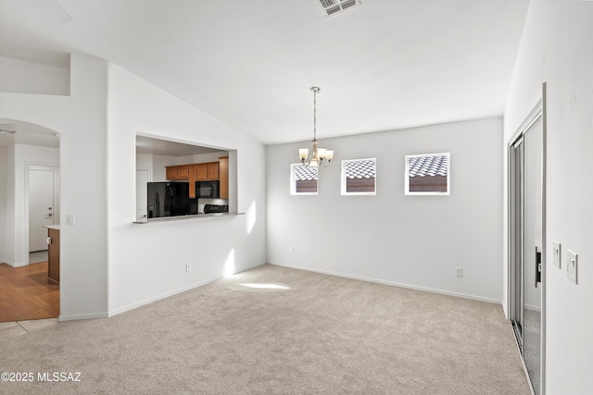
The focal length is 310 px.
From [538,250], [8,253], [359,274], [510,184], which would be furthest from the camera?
[8,253]

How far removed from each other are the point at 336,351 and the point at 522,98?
2.63 m

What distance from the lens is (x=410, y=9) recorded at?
2.28m

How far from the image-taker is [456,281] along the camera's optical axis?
4.35 m

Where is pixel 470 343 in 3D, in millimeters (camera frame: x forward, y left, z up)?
(2986, -1658, -1397)

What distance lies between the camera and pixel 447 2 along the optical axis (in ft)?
7.15

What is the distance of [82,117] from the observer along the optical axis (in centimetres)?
355

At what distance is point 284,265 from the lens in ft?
20.0

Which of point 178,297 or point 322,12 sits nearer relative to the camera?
point 322,12

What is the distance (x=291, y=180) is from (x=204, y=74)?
2765 millimetres

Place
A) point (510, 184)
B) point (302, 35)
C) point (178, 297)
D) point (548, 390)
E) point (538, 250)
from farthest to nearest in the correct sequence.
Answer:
point (178, 297) > point (510, 184) > point (302, 35) > point (538, 250) > point (548, 390)

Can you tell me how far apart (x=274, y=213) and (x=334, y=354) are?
145 inches

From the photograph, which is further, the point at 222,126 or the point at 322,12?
the point at 222,126

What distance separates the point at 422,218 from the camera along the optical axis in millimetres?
4598

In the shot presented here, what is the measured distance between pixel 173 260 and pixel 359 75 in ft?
11.4

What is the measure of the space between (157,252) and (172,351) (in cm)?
174

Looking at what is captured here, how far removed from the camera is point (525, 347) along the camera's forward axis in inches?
103

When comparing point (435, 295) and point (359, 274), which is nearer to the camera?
point (435, 295)

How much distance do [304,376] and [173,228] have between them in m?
2.88

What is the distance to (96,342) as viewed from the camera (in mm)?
3006

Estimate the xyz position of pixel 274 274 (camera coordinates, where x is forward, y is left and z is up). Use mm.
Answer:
(5531, 385, -1359)

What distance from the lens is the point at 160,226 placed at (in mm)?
4297

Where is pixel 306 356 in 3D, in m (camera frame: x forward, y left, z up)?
(2.76, -0.09, -1.40)
